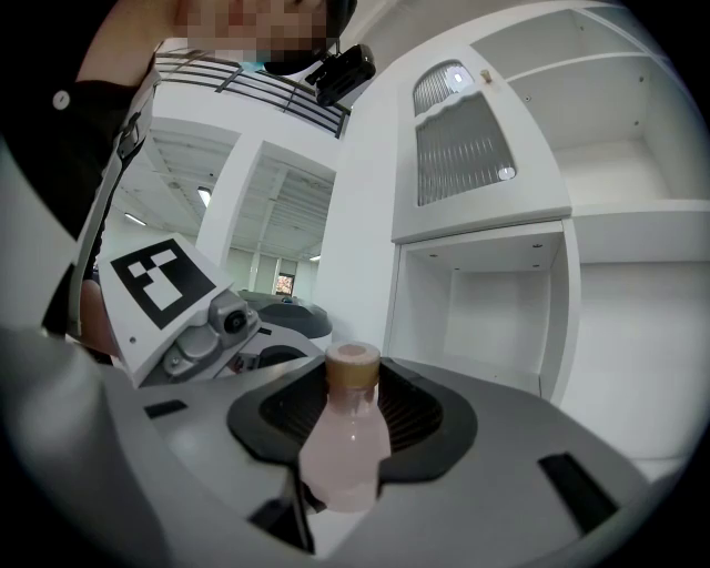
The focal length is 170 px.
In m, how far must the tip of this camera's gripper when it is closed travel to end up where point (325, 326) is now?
0.627

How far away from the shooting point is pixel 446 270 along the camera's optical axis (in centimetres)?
41.9

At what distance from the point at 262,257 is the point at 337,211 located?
174.14 inches

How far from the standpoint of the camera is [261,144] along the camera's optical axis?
3.676ft

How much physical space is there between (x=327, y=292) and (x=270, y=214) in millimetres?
2575

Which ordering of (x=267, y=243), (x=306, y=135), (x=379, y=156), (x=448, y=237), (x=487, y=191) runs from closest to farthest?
(x=487, y=191) < (x=448, y=237) < (x=379, y=156) < (x=306, y=135) < (x=267, y=243)

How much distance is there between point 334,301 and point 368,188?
77.3 cm

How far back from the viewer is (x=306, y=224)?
347.0 cm

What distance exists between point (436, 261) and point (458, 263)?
5.3 cm

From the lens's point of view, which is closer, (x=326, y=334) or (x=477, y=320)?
(x=477, y=320)

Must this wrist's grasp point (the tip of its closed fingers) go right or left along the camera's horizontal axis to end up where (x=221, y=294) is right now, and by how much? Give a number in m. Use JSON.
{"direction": "left", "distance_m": 0.091}

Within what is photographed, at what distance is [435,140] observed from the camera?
0.272 m

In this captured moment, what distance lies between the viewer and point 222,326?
0.307 ft

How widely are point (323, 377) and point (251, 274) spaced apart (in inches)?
222.71

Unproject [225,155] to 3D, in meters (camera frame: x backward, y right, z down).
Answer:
(-1.499, -1.629, -1.578)

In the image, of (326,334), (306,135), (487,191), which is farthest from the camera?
(306,135)

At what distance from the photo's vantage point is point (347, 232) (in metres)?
1.108

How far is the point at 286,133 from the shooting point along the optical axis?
1238mm

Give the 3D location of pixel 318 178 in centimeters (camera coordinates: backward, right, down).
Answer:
(-167.3, -39.7, -114.4)

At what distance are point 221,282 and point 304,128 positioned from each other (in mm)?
2045

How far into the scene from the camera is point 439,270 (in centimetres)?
40.0

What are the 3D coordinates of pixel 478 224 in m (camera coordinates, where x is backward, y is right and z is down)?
(-0.204, 0.181, -0.081)

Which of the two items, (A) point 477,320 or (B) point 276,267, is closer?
(A) point 477,320

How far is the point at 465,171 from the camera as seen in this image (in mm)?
219

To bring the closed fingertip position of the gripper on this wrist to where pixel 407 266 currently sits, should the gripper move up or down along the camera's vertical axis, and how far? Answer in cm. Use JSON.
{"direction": "up", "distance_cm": 8.0}

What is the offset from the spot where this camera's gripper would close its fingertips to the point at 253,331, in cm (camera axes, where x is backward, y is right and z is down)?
(-1.8, -7.8, -1.0)

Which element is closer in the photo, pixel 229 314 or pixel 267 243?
pixel 229 314
